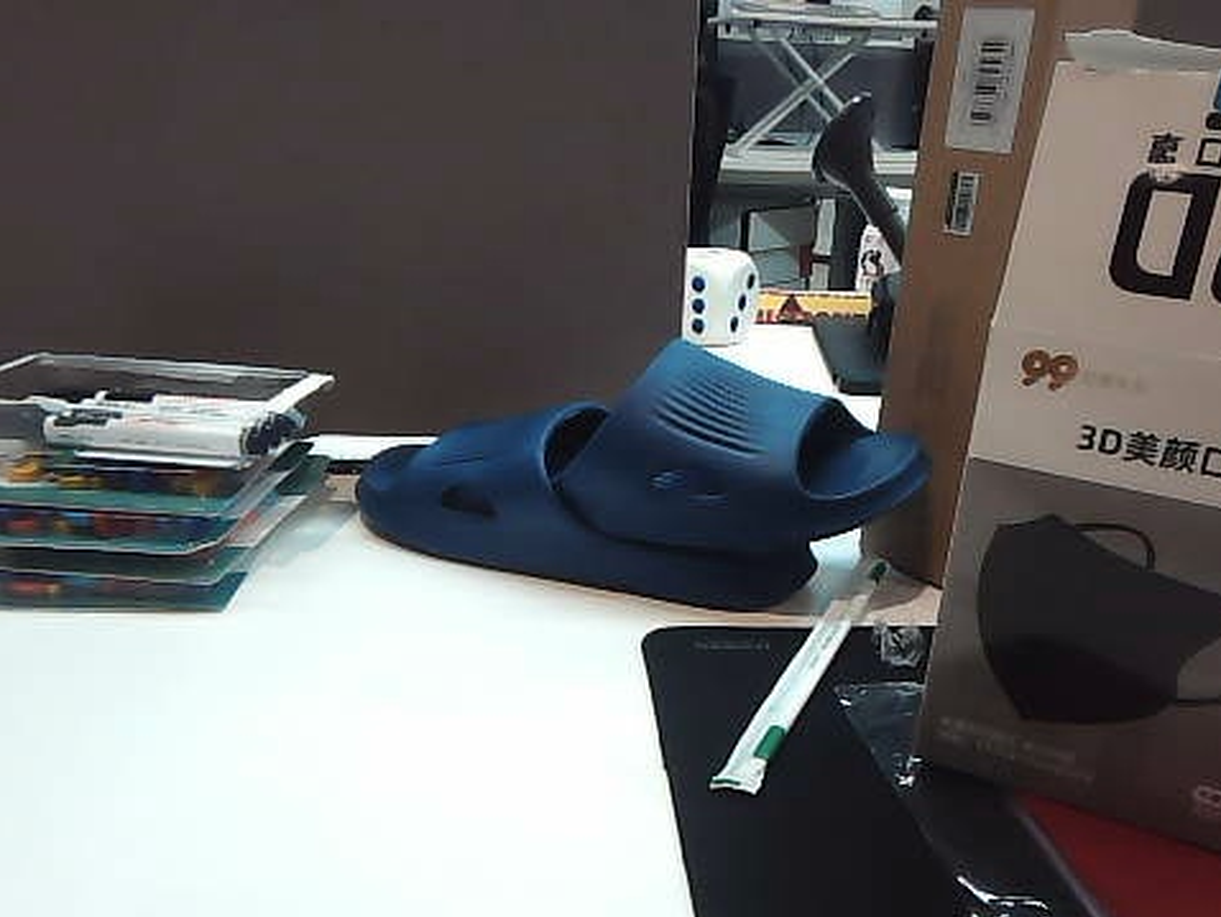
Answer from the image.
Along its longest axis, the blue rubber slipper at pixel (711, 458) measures 137mm.
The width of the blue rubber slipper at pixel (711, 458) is 94mm.
